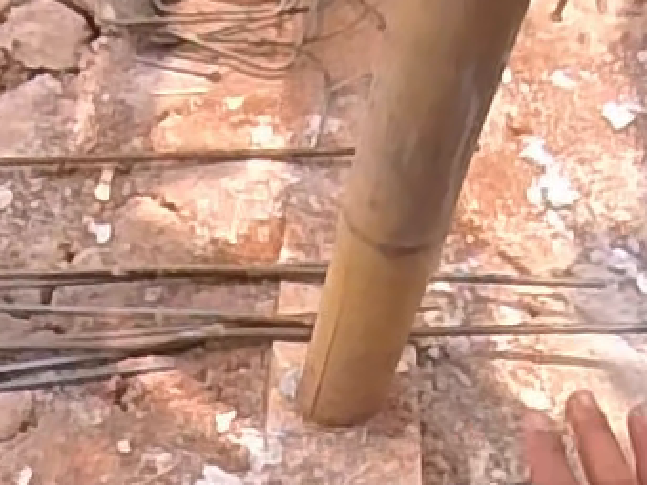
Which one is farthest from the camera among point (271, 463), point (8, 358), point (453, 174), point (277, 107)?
point (277, 107)

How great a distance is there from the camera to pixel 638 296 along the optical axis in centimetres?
107.1

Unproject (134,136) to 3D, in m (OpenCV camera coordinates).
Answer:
(-0.182, -0.102, 1.043)

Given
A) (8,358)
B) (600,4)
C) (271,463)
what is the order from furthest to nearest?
(600,4) → (8,358) → (271,463)

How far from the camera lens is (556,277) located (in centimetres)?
103.7

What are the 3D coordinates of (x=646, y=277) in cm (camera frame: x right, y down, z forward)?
(31.3, 3.4, 109.5)

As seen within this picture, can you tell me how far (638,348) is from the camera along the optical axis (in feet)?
3.367

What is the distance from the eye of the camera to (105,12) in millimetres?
1119

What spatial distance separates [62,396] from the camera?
887 mm

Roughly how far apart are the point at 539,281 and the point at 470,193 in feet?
0.363

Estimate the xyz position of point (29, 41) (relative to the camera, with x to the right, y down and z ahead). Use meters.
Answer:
(-0.304, -0.208, 1.107)

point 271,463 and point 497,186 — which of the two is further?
point 497,186

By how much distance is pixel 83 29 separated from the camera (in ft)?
3.696

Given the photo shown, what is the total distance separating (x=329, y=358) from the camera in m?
0.776

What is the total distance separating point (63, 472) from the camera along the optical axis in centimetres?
84.0

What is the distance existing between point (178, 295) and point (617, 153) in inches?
20.78

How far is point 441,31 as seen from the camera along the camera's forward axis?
54.9 cm

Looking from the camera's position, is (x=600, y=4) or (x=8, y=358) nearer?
(x=8, y=358)

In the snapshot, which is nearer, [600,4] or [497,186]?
[497,186]

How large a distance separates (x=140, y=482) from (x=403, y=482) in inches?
7.81

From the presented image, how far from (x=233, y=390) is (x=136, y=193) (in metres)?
0.227

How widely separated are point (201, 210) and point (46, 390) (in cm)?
21.2

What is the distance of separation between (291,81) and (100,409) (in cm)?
39.9
